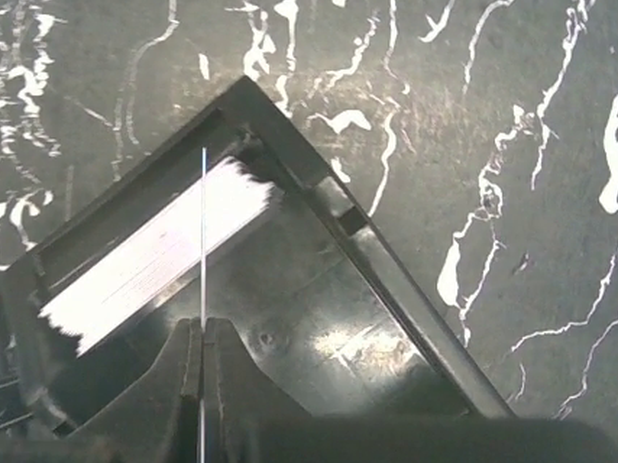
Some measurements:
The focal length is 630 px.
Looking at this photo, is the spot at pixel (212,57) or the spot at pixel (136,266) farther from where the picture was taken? The spot at pixel (212,57).
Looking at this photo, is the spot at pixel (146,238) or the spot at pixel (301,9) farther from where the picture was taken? The spot at pixel (301,9).
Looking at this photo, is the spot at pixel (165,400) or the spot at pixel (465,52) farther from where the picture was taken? The spot at pixel (465,52).
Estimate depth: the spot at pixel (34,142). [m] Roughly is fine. 0.25 m.
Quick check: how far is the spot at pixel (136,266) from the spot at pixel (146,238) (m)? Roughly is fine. 0.01 m.
